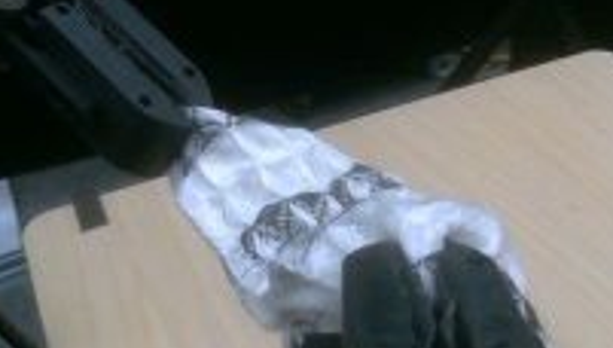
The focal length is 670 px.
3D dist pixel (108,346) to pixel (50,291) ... 7.1 cm
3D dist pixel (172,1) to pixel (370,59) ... 45.5 cm
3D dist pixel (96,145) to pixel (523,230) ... 39.3 cm
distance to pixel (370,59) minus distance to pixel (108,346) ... 103.6 cm
